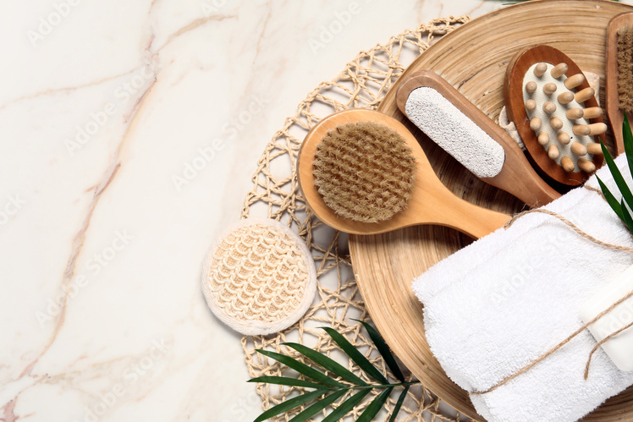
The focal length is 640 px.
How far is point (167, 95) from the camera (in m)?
0.616
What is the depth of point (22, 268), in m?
0.608
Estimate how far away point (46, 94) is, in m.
0.614
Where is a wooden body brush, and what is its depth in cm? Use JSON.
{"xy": [380, 178], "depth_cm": 52.1}
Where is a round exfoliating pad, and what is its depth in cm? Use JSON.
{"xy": [259, 277], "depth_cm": 58.0}
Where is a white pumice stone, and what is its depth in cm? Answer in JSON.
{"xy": [454, 132], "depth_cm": 53.5}
